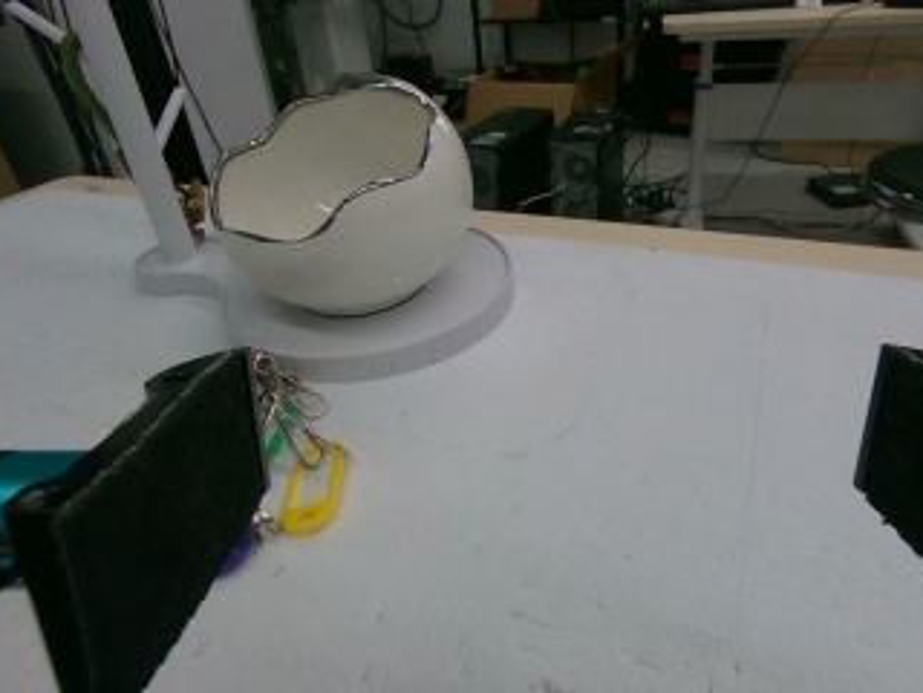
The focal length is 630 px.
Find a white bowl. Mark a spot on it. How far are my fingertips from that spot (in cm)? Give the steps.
Where the fingertips would meet: at (542, 382), depth ≈ 11.2 cm
White bowl: at (356, 243), depth ≈ 28.1 cm
Forward = object depth − fingertip depth = 28.1 − 11.2 = 16.9 cm
Right of the fingertips ≈ -7.0 cm
Down from the fingertips ≈ -5.2 cm
Distance = √(forward² + right² + down²) = √(16.9² + (-7.0)² + (-5.2)²) = 19.0 cm
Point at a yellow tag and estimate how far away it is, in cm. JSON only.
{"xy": [304, 515], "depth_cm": 23.5}
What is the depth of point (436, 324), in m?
0.318
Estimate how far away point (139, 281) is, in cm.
40.1
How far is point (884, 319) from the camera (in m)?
0.317
